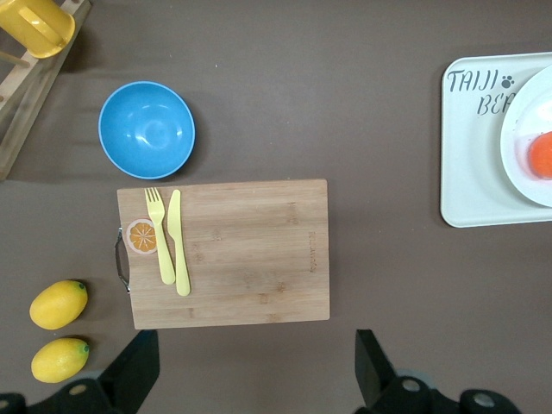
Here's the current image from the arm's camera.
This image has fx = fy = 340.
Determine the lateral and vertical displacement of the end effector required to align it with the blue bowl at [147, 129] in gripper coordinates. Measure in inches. left by 7.4 in, then up by 6.1 in
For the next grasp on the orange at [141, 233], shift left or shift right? left
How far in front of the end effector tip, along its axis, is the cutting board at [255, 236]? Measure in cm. 37.2 cm
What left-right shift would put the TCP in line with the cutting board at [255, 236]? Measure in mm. left by 27 mm
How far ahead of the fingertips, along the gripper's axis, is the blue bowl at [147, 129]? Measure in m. 0.352 m
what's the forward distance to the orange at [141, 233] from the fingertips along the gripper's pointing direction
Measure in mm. 364 mm
